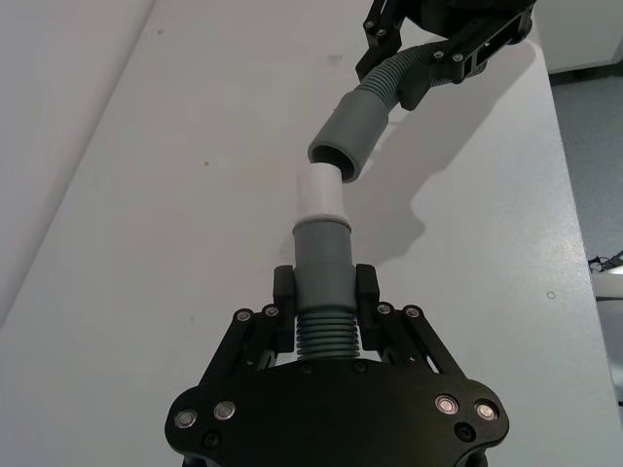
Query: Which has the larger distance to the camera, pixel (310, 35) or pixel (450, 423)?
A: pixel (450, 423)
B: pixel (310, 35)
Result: B
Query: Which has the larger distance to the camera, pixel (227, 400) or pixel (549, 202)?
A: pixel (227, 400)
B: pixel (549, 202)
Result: B
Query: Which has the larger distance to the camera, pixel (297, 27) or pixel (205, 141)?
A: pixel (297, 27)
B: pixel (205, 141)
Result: A
